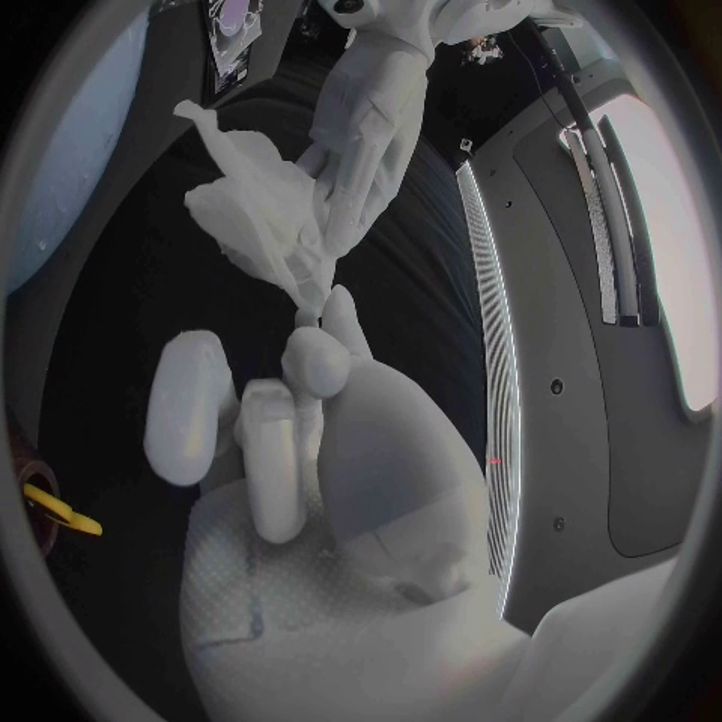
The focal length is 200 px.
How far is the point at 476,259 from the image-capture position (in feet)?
5.15

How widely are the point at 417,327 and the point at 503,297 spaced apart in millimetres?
949

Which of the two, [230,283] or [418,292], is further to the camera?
[418,292]

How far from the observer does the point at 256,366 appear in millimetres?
497

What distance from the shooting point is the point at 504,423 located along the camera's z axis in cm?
106.5

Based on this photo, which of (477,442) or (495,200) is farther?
(495,200)

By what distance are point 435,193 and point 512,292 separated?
3.035 ft

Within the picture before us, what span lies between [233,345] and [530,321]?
5.354 ft

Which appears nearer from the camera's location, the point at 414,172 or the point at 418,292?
the point at 418,292

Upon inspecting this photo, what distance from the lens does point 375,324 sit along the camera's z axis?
79.0 centimetres

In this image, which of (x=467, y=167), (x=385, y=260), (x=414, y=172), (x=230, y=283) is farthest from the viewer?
(x=467, y=167)

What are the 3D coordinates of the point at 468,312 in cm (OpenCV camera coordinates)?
(81.0, -27.9, 129.7)

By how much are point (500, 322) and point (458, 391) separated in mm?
667

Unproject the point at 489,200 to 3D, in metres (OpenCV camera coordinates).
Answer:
(1.371, -1.309, 1.547)

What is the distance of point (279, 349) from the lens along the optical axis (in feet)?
1.77

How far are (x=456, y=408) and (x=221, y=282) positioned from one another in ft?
3.69

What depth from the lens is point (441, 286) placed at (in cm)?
114.1

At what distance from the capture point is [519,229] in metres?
1.22

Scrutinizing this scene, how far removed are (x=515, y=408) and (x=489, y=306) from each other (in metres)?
0.68

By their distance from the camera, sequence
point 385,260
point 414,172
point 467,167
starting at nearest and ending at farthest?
point 385,260 → point 414,172 → point 467,167

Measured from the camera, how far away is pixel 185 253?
0.42 metres

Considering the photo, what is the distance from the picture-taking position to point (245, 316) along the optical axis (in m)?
0.50

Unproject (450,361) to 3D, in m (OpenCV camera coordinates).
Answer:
(0.526, 0.004, 1.043)
